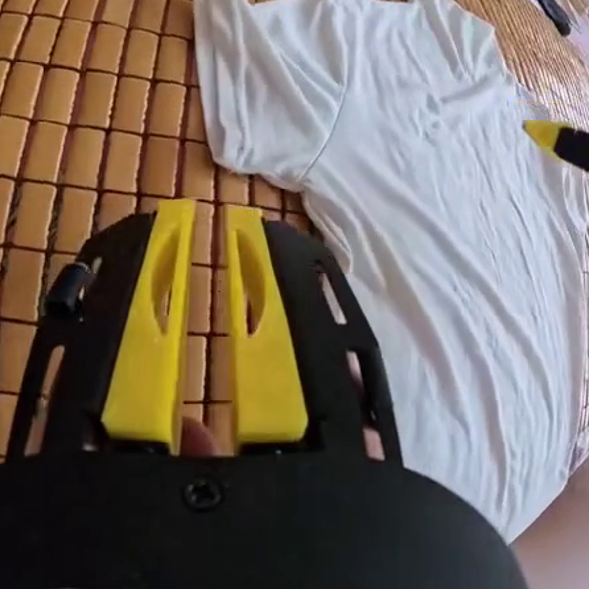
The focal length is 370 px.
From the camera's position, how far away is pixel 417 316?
0.280 m

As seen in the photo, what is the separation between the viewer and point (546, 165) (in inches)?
16.81

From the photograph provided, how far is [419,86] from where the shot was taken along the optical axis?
305mm

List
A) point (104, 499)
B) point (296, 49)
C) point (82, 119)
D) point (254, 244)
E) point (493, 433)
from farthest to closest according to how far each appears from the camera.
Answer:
point (493, 433) > point (296, 49) > point (82, 119) > point (254, 244) > point (104, 499)

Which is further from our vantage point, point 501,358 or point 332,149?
point 501,358

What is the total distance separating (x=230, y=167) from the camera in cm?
20.8

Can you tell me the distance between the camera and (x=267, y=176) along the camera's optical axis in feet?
0.722

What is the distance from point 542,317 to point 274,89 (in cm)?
37.3

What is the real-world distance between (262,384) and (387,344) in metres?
0.203

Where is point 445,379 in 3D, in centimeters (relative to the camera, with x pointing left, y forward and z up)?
(-12.2, 29.4, -7.1)

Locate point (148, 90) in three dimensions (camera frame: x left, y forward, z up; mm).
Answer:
(85, 185, 119)

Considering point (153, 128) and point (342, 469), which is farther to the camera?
point (153, 128)

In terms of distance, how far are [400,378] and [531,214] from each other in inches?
10.65

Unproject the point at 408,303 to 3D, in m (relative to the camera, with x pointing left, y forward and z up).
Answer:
(-0.084, 0.276, -0.009)

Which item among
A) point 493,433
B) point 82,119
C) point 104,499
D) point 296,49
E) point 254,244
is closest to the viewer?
point 104,499

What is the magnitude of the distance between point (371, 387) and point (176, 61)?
8.57 inches

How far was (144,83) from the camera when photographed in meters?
0.184

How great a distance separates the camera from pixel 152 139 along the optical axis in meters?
0.188

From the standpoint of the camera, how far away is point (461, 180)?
12.67 inches

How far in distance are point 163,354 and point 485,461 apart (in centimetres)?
36.1

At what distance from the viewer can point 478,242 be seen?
12.89 inches

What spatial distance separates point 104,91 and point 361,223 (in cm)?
18.9

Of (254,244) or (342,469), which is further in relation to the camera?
(254,244)
